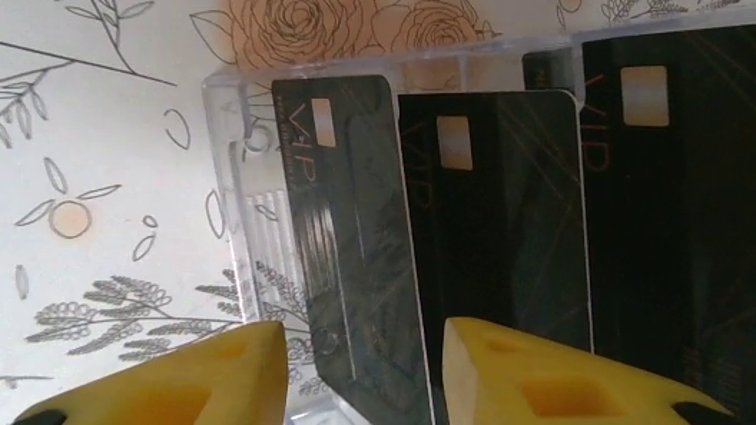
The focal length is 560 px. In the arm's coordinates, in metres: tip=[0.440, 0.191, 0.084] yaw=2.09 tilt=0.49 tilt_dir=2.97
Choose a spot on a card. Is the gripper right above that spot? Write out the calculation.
Card: at (337, 122)
Spot straight below the gripper: (288, 249)
Offset right in the picture ≈ 0.005 m
Offset up in the picture ≈ 0.036 m
Picture right, in the arm's axes = (cos(yaw), sin(yaw)) = (cos(2.09), sin(2.09)) = (-0.496, 0.868)
Picture up, in the arm's axes = (-sin(yaw), cos(yaw)) = (-0.868, -0.496)
Move = offset right × picture right + offset up × picture up = 0.005 × (-0.496, 0.868) + 0.036 × (-0.868, -0.496) = (-0.034, -0.014) m
New position = tip + move = (0.440, 0.191) + (-0.034, -0.014) = (0.406, 0.177) m
Distance to move = √((-0.034)² + (-0.014)²) = 0.037 m
Lined up (within 0.02 m)? 0.037 ≥ 0.02, so no
